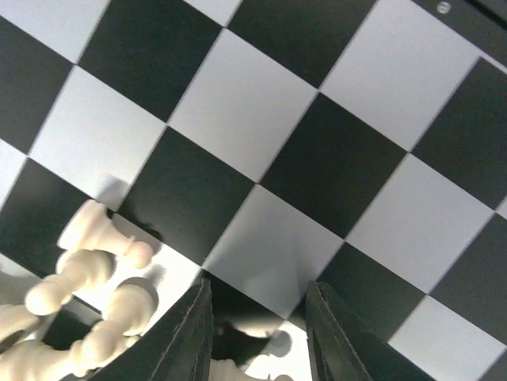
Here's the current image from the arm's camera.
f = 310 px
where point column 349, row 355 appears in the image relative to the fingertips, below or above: below
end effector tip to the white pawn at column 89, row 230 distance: 0.053 m
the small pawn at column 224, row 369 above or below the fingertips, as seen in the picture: below
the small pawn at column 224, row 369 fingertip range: 0.026 m
